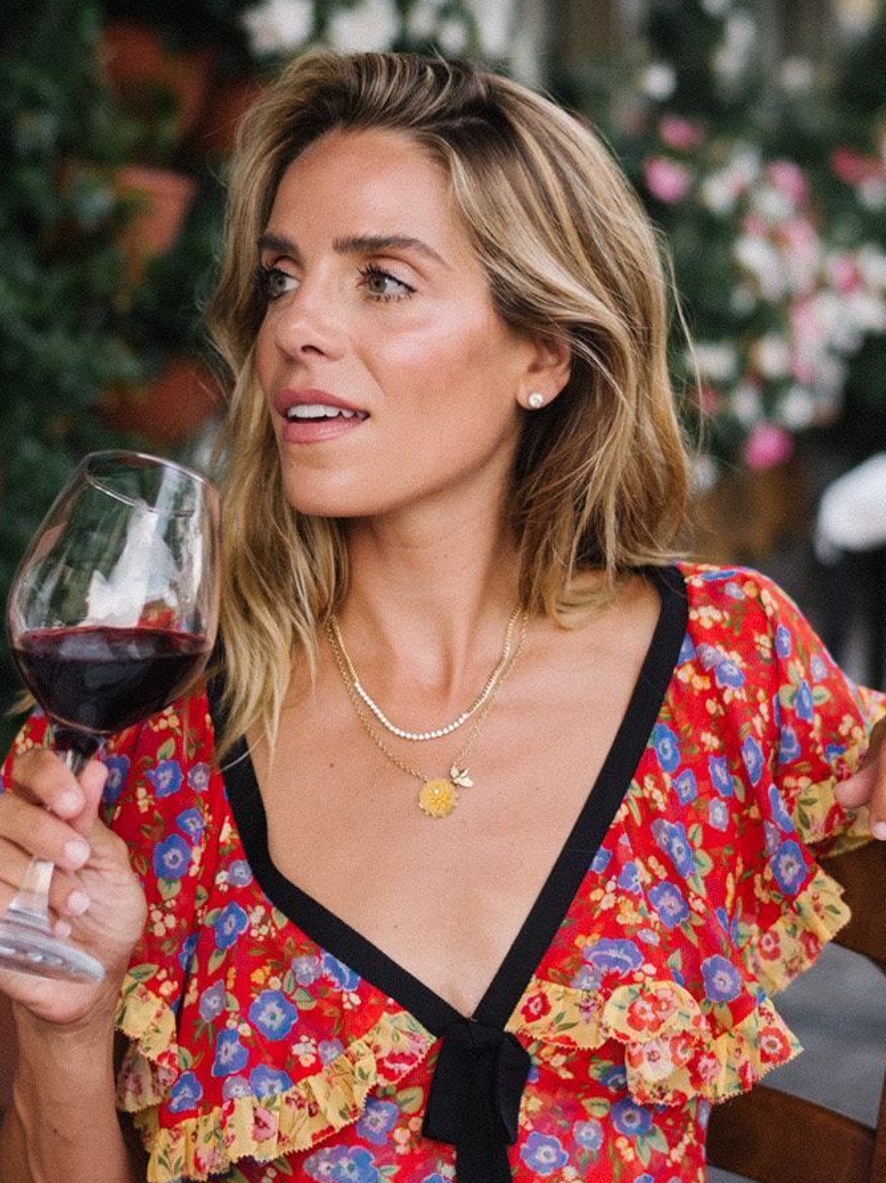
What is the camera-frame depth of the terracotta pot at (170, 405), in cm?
364.1
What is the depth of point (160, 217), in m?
3.43
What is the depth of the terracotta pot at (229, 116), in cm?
384.8
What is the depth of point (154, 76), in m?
3.60
